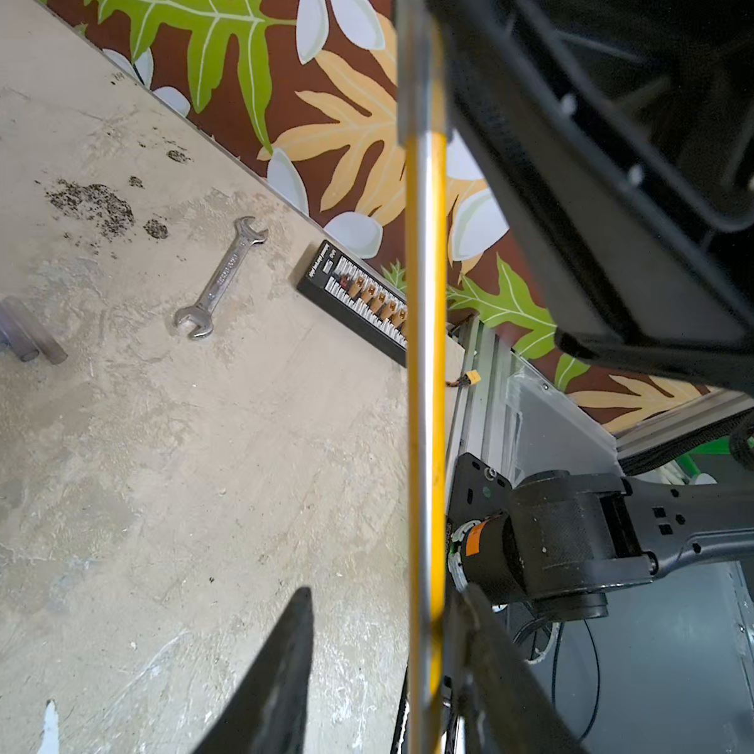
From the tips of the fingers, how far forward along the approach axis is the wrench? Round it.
30 cm.
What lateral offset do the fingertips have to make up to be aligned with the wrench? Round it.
Left 15 cm.
